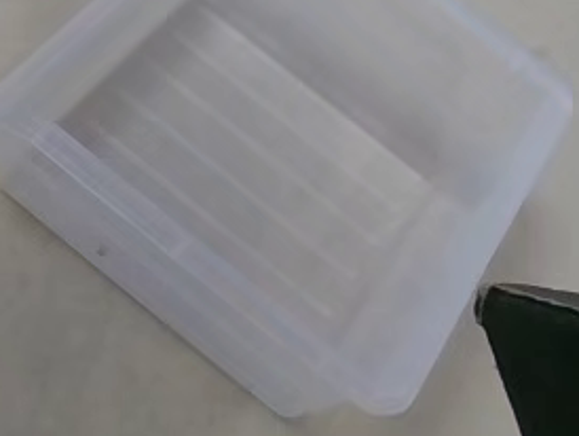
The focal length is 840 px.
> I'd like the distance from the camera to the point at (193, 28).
About 0.225 m.
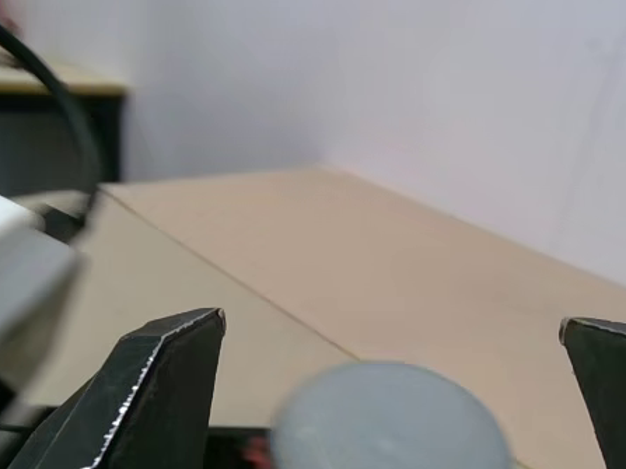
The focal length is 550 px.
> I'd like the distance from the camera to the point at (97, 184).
About 0.186 m.
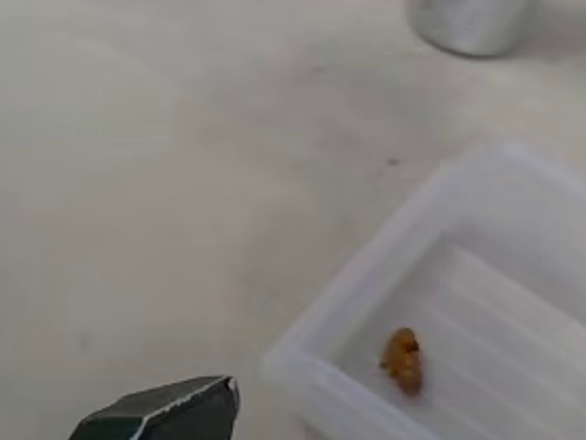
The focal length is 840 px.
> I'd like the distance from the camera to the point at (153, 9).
About 0.327 m.
